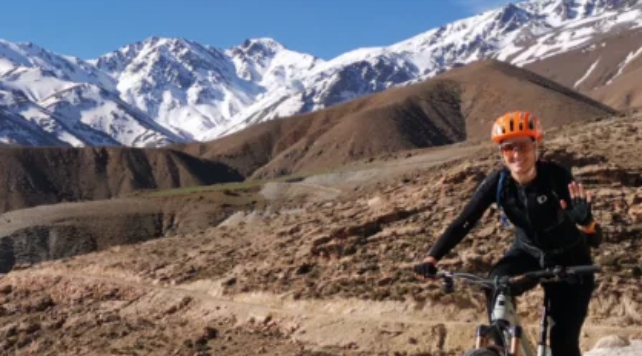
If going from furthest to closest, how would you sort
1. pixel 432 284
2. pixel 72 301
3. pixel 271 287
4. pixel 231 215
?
1. pixel 231 215
2. pixel 72 301
3. pixel 271 287
4. pixel 432 284

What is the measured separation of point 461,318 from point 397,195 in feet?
34.7

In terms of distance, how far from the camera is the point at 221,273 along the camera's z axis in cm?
2663

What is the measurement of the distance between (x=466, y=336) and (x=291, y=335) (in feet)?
14.8

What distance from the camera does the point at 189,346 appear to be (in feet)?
67.6

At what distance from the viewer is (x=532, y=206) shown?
20.8 ft

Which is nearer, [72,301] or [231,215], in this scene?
[72,301]

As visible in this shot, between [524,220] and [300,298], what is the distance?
15.9m

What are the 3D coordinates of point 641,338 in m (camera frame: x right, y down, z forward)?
(5.38, 2.74, 15.87)

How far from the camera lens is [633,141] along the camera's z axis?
93.5 feet

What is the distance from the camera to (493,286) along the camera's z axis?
20.3ft

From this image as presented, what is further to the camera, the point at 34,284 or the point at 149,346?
the point at 34,284

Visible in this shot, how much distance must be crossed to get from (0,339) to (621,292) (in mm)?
17427

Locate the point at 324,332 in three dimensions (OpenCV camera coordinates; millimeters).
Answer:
(46, 3381, 19291)

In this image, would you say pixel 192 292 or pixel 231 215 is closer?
pixel 192 292

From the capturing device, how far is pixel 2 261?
71.5m

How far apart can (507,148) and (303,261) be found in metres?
18.0

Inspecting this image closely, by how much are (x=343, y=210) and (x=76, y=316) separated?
10.2m

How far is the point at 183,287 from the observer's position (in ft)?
86.6

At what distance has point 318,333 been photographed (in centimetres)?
1930

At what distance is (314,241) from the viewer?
2484cm

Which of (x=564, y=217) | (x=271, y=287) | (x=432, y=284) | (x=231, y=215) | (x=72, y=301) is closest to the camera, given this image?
(x=564, y=217)

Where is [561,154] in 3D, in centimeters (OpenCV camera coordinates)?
(680, -68, 2636)
